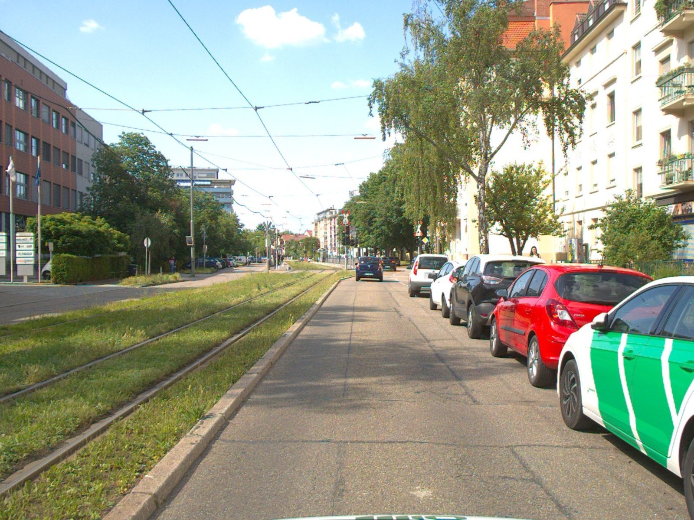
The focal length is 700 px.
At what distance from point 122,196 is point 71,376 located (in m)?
65.7

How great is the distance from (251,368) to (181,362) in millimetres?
1150

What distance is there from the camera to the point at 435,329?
14872 millimetres

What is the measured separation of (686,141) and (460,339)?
20.9 m

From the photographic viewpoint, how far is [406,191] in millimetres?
40024

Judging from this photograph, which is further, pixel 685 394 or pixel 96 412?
pixel 96 412

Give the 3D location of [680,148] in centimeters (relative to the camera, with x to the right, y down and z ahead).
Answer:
(1436, -457, 2961)

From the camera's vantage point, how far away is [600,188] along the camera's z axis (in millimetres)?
39714

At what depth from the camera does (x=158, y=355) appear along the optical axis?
10.6 metres

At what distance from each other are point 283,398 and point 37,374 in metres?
3.46

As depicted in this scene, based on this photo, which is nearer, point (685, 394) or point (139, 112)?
point (685, 394)

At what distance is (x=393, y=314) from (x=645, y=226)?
9461mm

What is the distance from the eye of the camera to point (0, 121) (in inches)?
2715

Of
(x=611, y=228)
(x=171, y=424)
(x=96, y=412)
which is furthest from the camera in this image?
(x=611, y=228)

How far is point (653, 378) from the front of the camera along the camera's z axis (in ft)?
15.4

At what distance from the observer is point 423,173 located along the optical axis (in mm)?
38109

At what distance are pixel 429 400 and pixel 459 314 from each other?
7851mm

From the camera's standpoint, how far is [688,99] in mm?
27205

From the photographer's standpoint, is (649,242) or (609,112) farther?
(609,112)

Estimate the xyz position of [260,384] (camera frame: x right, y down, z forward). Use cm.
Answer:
(-102, 139, 828)

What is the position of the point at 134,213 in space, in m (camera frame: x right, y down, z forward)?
(-20.29, -4.21, 67.86)

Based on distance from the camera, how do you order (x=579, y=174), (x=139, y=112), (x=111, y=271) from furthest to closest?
1. (x=111, y=271)
2. (x=579, y=174)
3. (x=139, y=112)

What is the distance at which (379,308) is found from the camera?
2054cm
